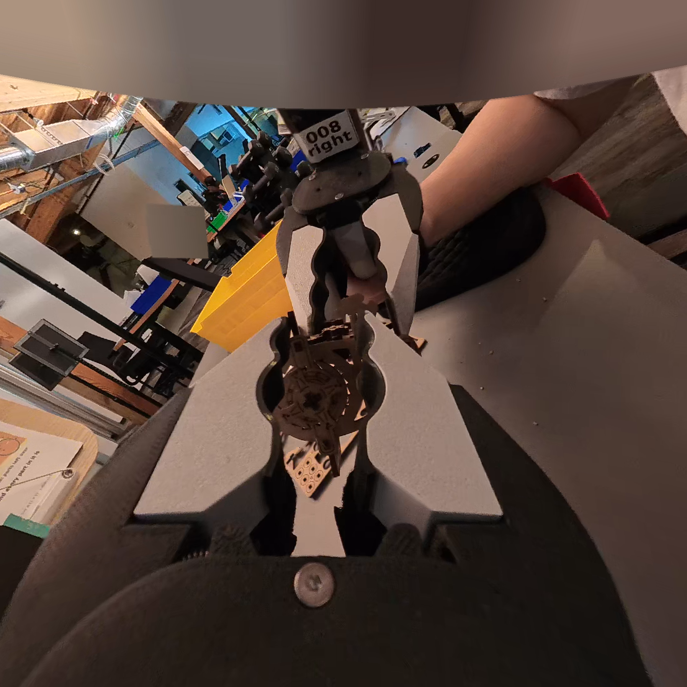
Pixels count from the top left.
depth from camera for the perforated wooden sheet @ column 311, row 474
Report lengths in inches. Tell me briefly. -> Maybe 12.1in.
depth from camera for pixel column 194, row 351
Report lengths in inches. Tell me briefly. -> Maybe 103.2in.
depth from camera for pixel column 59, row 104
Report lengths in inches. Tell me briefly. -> Maybe 186.0in.
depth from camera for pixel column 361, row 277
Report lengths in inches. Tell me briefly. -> Maybe 10.4in.
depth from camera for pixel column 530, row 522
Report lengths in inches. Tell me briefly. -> Maybe 2.5in.
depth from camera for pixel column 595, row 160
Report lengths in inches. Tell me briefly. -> Maybe 56.5in.
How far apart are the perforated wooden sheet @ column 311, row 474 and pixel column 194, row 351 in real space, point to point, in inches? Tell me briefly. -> Straight line: 102.0in.
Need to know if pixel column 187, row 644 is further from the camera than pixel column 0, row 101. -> No.
